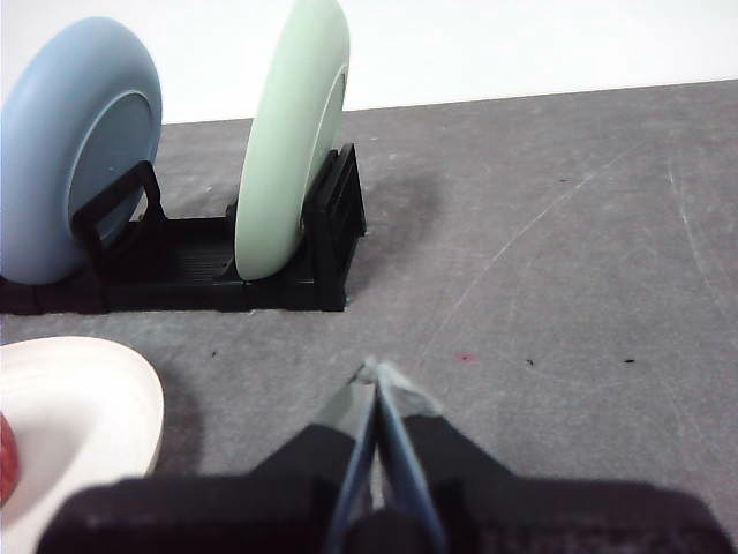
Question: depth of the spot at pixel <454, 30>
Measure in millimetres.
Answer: 689 mm

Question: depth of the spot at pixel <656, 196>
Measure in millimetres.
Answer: 441 mm

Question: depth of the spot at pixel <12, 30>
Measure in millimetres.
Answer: 759 mm

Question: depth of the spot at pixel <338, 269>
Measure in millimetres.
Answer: 353 mm

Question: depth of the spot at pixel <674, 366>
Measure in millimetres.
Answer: 283 mm

